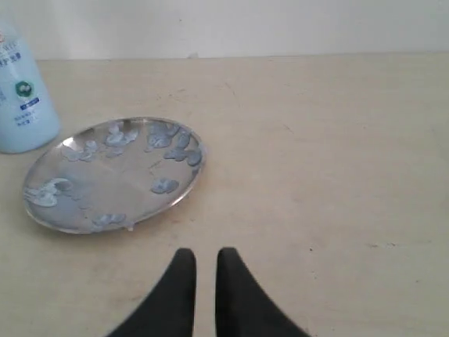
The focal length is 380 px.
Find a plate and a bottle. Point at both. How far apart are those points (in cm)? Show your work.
Plate: pixel (114, 175), depth ≈ 44.5 cm
Bottle: pixel (10, 85), depth ≈ 46.5 cm
Gap across the image ≈ 16.7 cm
Depth gap = 46.5 − 44.5 = 2.0 cm
Total distance = √(gap across the image² + depth gap²) = √(16.7² + 2.0²) = 16.8 cm
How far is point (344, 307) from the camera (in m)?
0.280
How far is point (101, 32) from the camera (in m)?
0.717
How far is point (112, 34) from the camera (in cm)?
71.5
